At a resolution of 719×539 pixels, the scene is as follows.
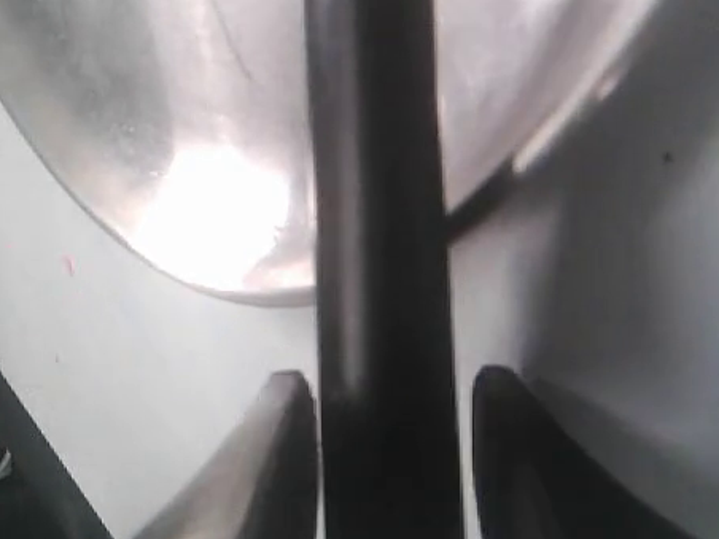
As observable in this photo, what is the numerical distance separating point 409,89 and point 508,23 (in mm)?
21

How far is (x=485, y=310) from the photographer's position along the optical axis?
12.8 centimetres

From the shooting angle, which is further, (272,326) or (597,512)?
(272,326)

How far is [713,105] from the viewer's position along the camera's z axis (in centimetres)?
9.1

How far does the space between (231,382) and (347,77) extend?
0.126 metres

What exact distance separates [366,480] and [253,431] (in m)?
0.016

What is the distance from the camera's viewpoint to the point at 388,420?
0.316 ft

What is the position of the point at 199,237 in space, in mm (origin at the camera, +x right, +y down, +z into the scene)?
(-36, -7, 175)

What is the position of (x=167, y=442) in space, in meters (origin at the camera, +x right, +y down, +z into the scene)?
(-0.061, 0.055, 0.252)

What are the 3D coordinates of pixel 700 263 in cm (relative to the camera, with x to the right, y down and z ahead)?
(4.3, -0.1, 9.8)

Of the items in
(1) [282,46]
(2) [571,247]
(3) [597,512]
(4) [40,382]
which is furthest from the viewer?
(4) [40,382]

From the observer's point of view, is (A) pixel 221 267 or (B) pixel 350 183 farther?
(A) pixel 221 267

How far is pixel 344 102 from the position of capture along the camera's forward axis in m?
0.096

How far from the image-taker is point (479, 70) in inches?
4.36

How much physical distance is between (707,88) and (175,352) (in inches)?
6.75

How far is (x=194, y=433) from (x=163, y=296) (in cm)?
4.2

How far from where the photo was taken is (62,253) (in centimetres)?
27.8

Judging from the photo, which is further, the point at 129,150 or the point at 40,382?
the point at 40,382

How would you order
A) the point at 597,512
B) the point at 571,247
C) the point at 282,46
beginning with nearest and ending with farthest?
the point at 597,512 < the point at 571,247 < the point at 282,46

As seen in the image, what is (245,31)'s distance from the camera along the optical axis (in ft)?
0.501

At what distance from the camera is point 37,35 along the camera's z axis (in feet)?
0.676

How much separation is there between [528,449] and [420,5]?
0.054m

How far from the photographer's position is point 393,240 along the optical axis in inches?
3.73
